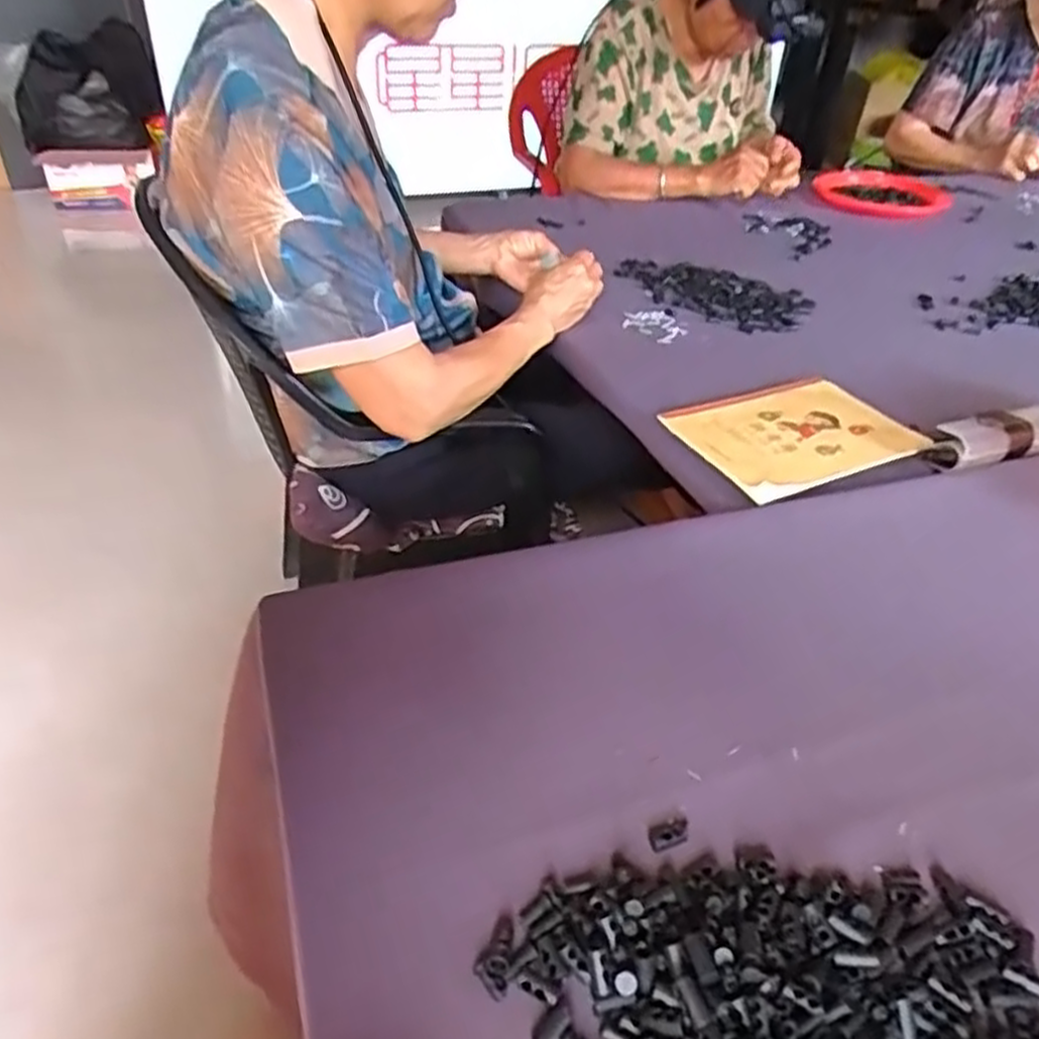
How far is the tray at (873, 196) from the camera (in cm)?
144.0
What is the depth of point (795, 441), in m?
0.73
